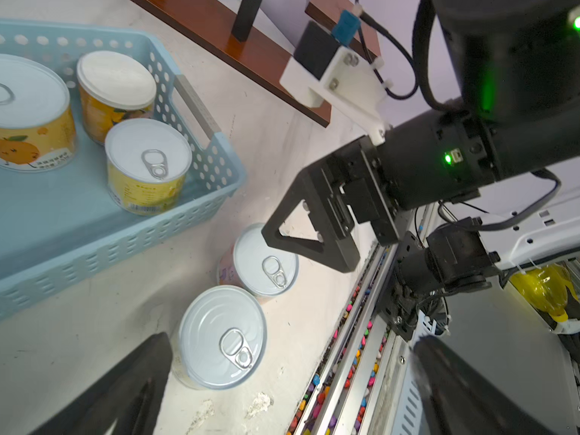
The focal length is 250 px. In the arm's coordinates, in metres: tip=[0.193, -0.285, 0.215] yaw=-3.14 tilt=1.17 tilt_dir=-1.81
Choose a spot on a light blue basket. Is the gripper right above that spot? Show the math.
Light blue basket: at (34, 231)
Going straight down, the gripper lands at: (205, 378)
Offset right in the picture ≈ -0.161 m
Offset up in the picture ≈ 0.101 m
Picture right, in the arm's axes = (cos(yaw), sin(yaw)) = (cos(-3.14), sin(-3.14)) = (-1.000, -0.002)
Picture up, in the arm's axes = (-sin(yaw), cos(yaw)) = (0.002, -1.000)
Move = offset right × picture right + offset up × picture up = -0.161 × (-1.000, -0.002) + 0.101 × (0.002, -1.000) = (0.161, -0.101) m
Goal = tip + move = (0.193, -0.285) + (0.161, -0.101) = (0.354, -0.386) m
Distance to move = √(0.161² + (-0.101)²) = 0.190 m
Lined up (within 0.02 m)? 0.190 ≥ 0.02, so no
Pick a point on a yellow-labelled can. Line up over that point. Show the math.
Yellow-labelled can: at (147, 148)
Going straight down, the gripper lands at: (205, 378)
Offset right in the picture ≈ -0.097 m
Offset up in the picture ≈ 0.177 m
Picture right, in the arm's axes = (cos(yaw), sin(yaw)) = (cos(-3.14), sin(-3.14)) = (-1.000, -0.002)
Picture up, in the arm's axes = (-sin(yaw), cos(yaw)) = (0.002, -1.000)
Move = offset right × picture right + offset up × picture up = -0.097 × (-1.000, -0.002) + 0.177 × (0.002, -1.000) = (0.097, -0.177) m
Goal = tip + move = (0.193, -0.285) + (0.097, -0.177) = (0.290, -0.462) m
Distance to move = √(0.097² + (-0.177)²) = 0.202 m
Lined up before the move (within 0.02 m)? 0.202 ≥ 0.02, so no
